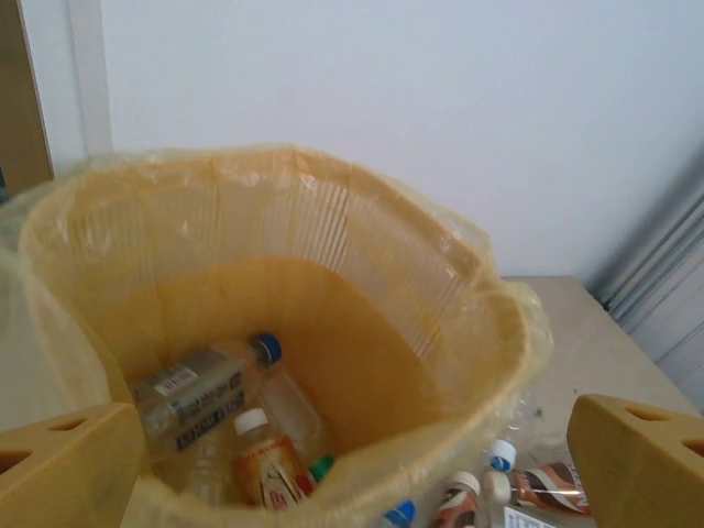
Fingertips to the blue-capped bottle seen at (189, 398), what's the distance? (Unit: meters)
0.296m
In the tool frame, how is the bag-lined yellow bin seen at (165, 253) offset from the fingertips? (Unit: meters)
0.138m to the left, 0.063m down, 0.219m forward
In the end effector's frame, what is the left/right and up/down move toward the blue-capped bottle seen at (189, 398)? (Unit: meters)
0.131m to the left, 0.182m down
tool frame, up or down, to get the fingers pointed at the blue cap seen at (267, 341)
down
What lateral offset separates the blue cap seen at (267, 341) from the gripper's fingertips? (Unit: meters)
0.086m to the left
